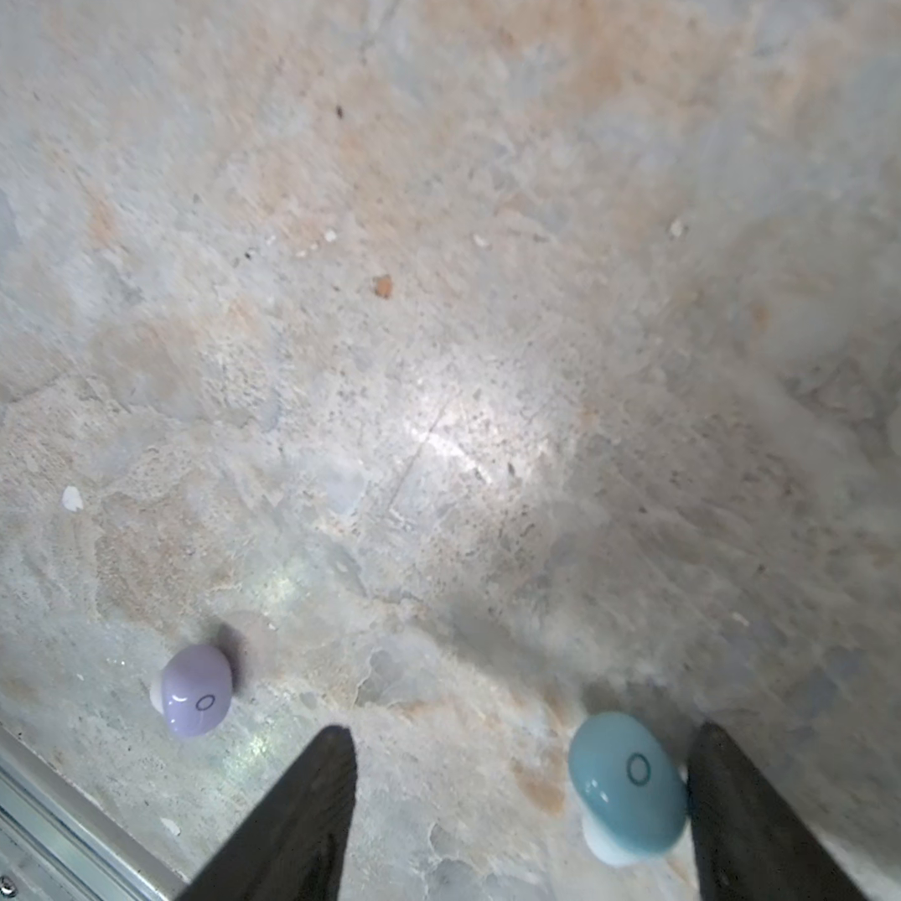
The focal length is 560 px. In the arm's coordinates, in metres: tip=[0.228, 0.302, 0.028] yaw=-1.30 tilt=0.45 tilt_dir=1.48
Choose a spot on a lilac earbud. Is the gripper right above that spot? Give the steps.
Lilac earbud: at (197, 693)
Where the gripper would land: (534, 700)
Error right in the picture ≈ -0.081 m
Error up in the picture ≈ -0.017 m
Picture right, in the arm's axes = (cos(yaw), sin(yaw)) = (cos(-1.30), sin(-1.30)) = (0.267, -0.964)
Picture up, in the arm's axes = (-sin(yaw), cos(yaw)) = (0.964, 0.267)
Move = error right * picture right + error up * picture up = -0.081 * (0.267, -0.964) + (-0.017) * (0.964, 0.267) = (-0.038, 0.074) m
New position = tip + move = (0.228, 0.302) + (-0.038, 0.074) = (0.190, 0.376) m
Distance to move = sqrt((-0.038)^2 + 0.074^2) = 0.083 m
Lined up (within 0.02 m)? 0.083 >= 0.02, so no
